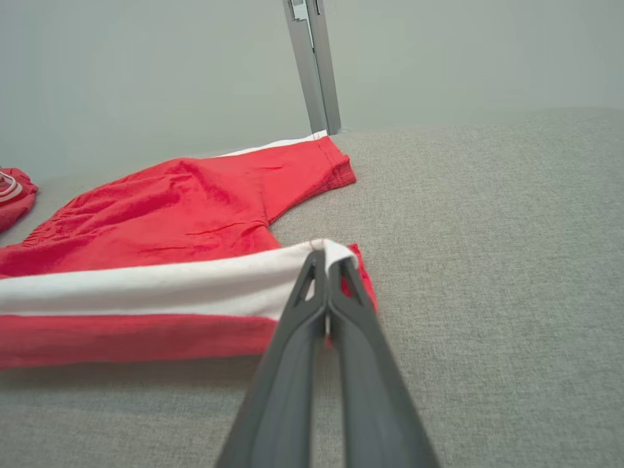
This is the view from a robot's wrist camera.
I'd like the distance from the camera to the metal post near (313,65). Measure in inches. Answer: About 24.2in.
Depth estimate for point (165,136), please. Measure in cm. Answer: Maybe 74.9cm.
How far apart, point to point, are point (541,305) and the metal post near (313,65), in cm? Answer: About 59.0cm, straight-line.
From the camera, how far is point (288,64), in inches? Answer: About 24.2in.
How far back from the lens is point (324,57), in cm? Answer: It's about 60.8cm away.
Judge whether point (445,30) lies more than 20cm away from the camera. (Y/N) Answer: Y
